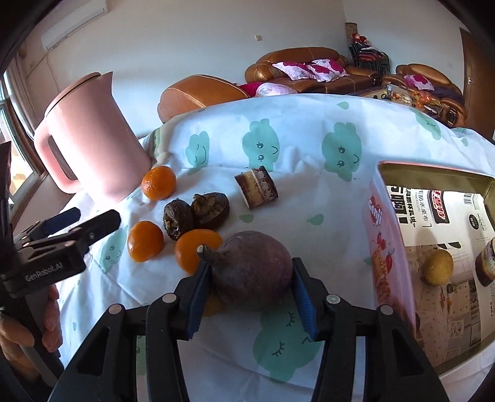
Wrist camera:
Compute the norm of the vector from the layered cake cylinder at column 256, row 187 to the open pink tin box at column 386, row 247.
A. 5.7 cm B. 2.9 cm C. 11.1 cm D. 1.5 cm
C.
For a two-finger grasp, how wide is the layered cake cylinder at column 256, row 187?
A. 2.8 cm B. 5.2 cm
A.
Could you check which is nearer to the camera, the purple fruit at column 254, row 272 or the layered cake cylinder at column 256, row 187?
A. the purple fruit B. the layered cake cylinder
A.
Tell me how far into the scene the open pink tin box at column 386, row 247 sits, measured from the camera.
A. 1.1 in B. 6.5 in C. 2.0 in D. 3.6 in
D.
